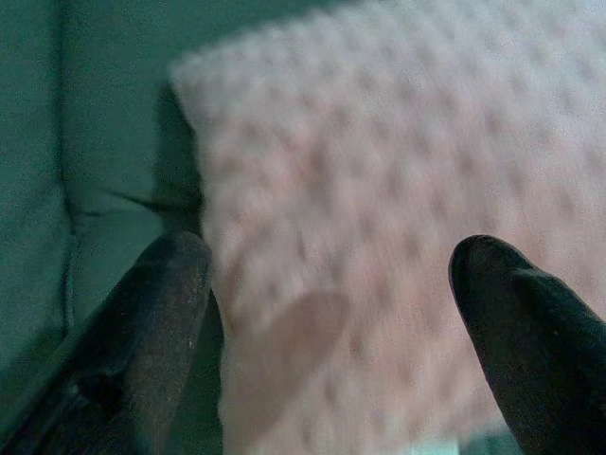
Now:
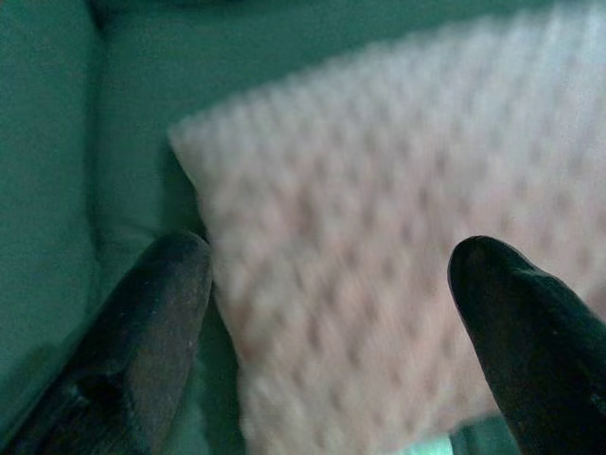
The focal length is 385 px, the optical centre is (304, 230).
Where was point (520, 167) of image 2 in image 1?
[595, 132]
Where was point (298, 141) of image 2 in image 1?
[318, 83]
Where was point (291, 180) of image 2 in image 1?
[304, 129]
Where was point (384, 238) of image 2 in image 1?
[411, 206]
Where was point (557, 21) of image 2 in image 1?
out of view
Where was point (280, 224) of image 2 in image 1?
[286, 179]
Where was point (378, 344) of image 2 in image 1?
[389, 334]
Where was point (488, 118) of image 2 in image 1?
[558, 69]
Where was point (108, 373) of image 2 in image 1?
on the gripper
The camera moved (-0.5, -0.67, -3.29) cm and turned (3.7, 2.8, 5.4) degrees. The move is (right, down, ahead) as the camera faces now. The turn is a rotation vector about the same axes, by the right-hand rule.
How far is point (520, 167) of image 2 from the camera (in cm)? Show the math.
Same point in image 1: (595, 132)
Lens distortion: small
Corrected for the turn = (595, 132) rotated by (-3.7, -2.8, -5.4) degrees = (554, 136)
Parallax in x = 554 - 520 = 34 px
Pixels from centre = 554 - 304 = 250 px
Depth = (focal length · move right - pixels from centre · move ahead) / parallax = (385 · (-0.5) - 250 · (-3.29)) / 34 = (-192.5 - (-822.5)) / 34 = 630 / 34 = 18.5 cm
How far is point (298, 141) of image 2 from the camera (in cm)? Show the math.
Same point in image 1: (318, 83)
Lens distortion: small
Corrected for the turn = (318, 83) rotated by (-3.7, -2.8, -5.4) degrees = (287, 111)
Parallax in y = 111 - 141 = -30 px
Pixels from centre = 111 - 230 = -119 px
Depth = (focal length · move down - pixels from centre · move ahead) / parallax = (385 · (-0.67) - (-119) · (-3.29)) / (-30) = (-257.95 - 391.51) / (-30) = -649.46 / (-30) = 21.6 cm
